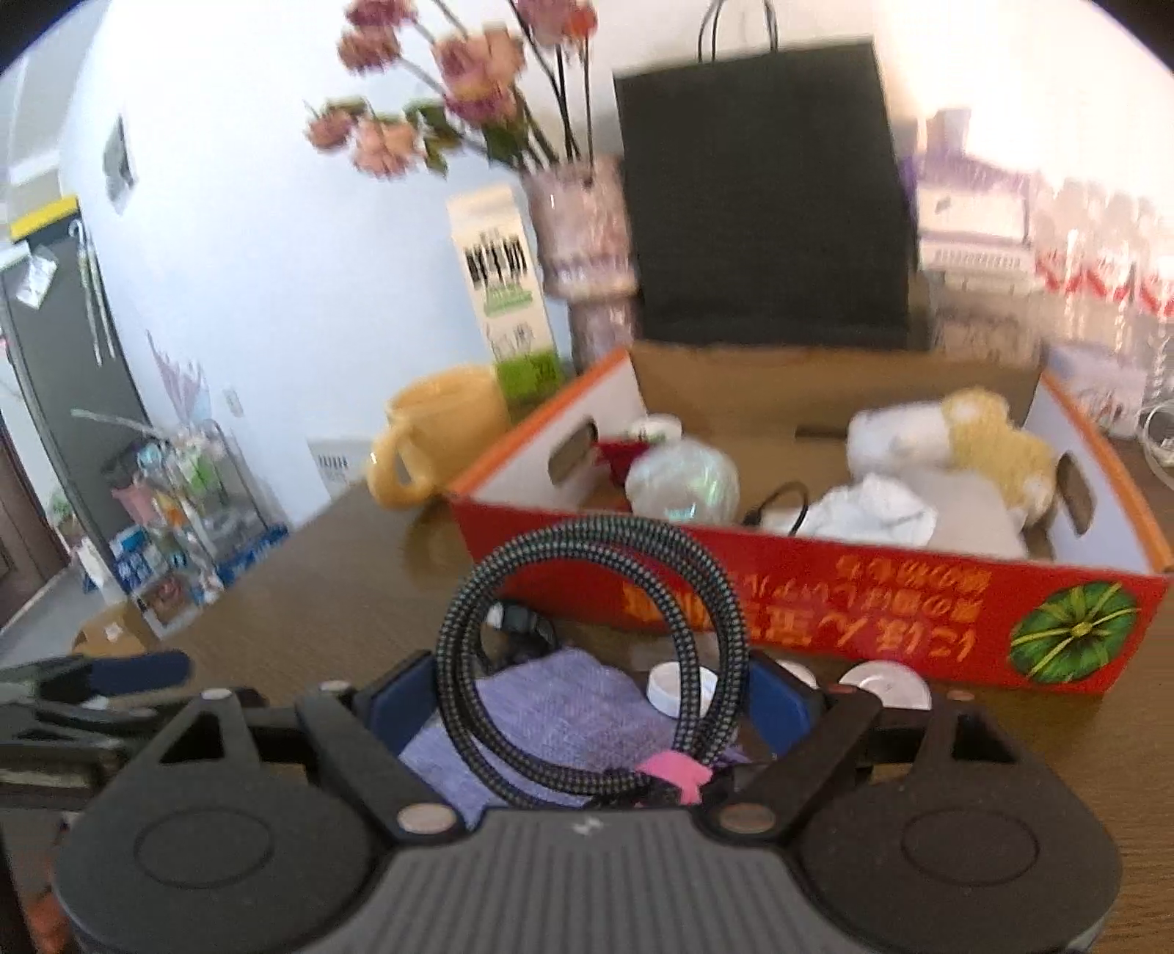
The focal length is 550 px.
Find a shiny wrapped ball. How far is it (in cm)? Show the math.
Pixel: (682, 476)
Edge pixels: (626, 476), (740, 484)
Span in pixels = √((740 - 626)² + (484 - 476)²) = 114 px
True span ≈ 5.9 cm
Distance from the camera = focal length · true span / span in pixels = 550 · 5.9 / 114 = 28.5 cm
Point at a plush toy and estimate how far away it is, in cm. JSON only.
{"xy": [983, 433], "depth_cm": 25.3}
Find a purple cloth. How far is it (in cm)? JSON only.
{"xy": [578, 698], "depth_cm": 21.1}
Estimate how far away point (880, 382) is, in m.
0.339
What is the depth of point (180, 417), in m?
1.638
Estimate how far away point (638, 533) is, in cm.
11.7
